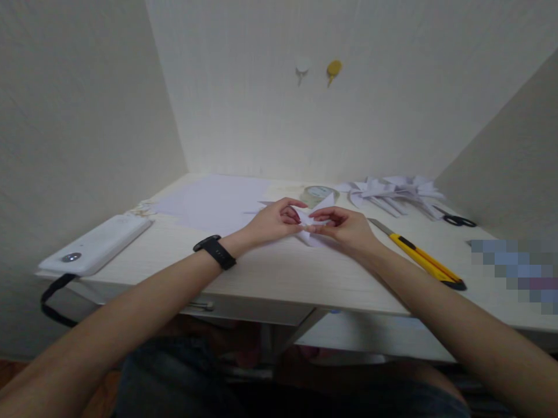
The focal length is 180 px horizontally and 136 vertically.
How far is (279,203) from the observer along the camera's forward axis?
306mm

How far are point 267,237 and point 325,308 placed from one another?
0.517ft

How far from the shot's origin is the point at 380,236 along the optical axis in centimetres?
40.7

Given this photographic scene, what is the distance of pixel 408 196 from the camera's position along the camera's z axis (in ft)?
1.73

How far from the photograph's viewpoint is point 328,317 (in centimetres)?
50.8

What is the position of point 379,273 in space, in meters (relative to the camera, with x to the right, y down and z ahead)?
(0.147, 0.127, 0.281)

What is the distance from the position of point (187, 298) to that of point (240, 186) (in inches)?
17.17

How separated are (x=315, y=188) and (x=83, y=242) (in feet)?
1.60

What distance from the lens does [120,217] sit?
1.038 feet

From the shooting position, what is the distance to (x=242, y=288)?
272 mm

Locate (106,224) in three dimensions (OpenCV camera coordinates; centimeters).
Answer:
(-29.8, 3.6, 29.4)

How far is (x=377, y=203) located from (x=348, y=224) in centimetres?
28.5

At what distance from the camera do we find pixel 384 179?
0.56 m

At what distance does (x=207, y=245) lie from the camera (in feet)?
0.80

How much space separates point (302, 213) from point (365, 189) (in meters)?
0.30

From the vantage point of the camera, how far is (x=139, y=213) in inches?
14.42

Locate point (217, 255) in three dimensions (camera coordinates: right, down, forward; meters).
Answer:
(-0.082, 0.083, 0.240)
